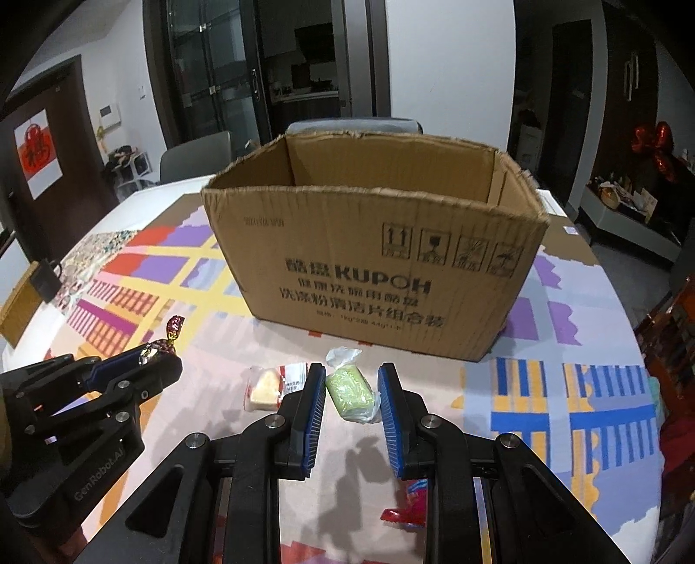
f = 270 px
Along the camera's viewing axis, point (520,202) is 16 centimetres out.
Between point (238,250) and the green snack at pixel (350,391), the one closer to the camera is the green snack at pixel (350,391).
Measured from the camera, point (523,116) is 222 centimetres away.
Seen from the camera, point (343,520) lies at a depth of 14 centimetres.
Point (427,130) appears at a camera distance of 108 centimetres.
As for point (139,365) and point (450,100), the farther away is point (450,100).
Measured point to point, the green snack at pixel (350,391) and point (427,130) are 134 centimetres apart.
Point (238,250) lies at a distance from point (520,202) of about 22 centimetres.
